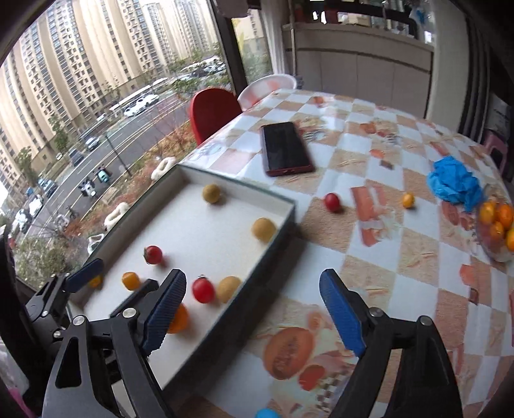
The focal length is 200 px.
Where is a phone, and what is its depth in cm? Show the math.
Pixel: (286, 149)
Edges: (261, 151), (306, 146)
Apparent size = sqrt((306 - 261)^2 + (151 - 146)^2) = 45 px
Real size: about 7.6 cm
Distance = focal length * real size / apparent size = 200 * 7.6 / 45 = 33.8 cm
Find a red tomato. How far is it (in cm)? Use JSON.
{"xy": [332, 202], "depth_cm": 22.0}
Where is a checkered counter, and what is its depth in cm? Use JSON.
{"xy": [385, 273], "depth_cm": 16.6}
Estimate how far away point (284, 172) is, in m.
0.283
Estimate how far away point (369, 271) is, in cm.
17.2
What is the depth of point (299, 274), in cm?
18.9
